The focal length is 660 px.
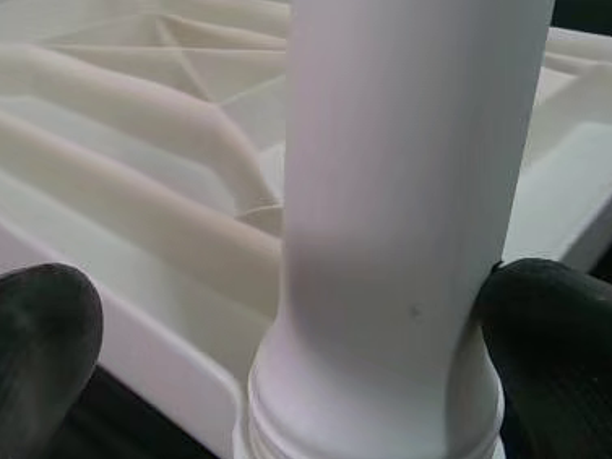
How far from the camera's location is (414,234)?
86 mm

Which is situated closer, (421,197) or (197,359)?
(421,197)

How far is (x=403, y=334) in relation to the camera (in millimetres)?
93

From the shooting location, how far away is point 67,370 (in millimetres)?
82

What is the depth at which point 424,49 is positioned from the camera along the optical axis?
78 mm

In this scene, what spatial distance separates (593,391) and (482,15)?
0.143 ft

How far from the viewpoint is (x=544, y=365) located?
0.08m

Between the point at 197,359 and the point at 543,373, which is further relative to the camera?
the point at 197,359

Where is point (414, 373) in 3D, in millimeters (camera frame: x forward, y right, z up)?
(97, 15, -21)

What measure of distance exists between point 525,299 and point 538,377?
0.01m

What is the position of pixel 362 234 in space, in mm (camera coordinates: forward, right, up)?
(87, 7, -1)

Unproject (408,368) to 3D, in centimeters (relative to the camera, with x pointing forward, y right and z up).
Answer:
(9.6, 1.4, -2.0)

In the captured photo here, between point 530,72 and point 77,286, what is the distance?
0.214 ft

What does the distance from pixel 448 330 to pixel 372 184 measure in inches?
1.01

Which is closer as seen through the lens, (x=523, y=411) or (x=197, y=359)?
(x=523, y=411)

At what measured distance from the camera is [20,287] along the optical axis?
7.8 cm

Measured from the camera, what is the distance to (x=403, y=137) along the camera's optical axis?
3.22 inches

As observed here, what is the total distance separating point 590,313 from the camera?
79 mm

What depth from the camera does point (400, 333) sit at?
0.305 feet

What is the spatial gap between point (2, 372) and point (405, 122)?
0.177ft

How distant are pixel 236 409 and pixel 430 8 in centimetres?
7.8
